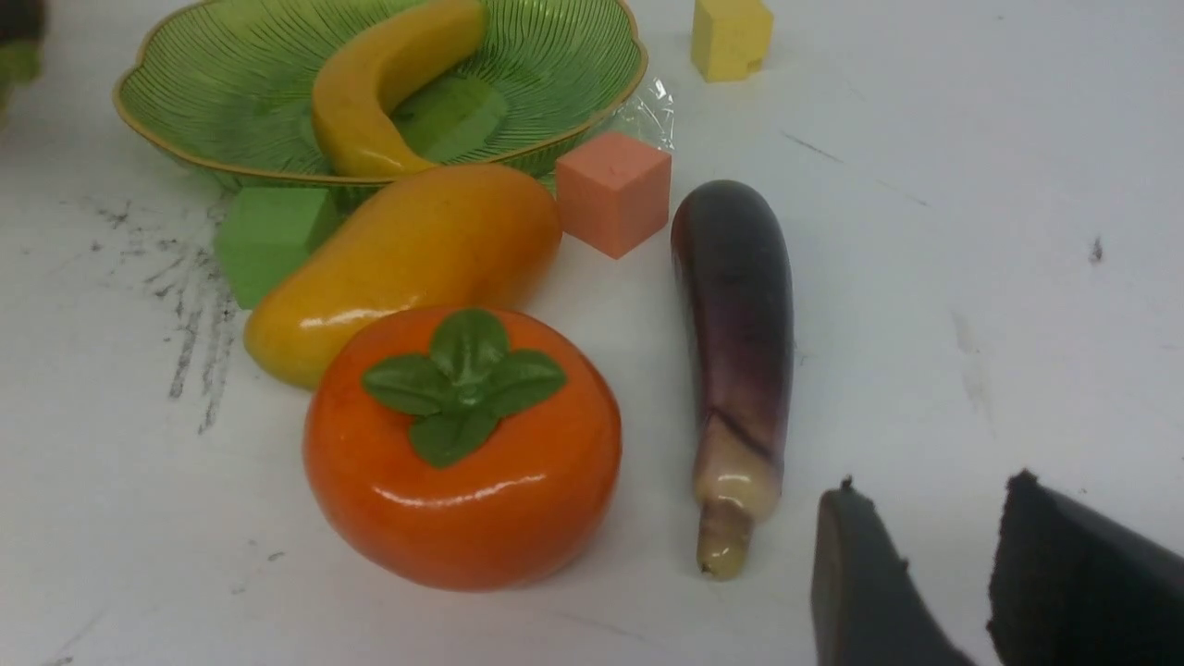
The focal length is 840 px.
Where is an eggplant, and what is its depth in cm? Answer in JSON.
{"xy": [729, 252], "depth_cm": 30.0}
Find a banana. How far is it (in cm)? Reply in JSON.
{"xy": [409, 47], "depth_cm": 43.4}
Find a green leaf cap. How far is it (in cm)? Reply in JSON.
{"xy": [462, 387], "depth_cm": 22.2}
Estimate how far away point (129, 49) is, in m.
0.514
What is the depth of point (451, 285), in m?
0.277
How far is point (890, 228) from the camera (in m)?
0.380
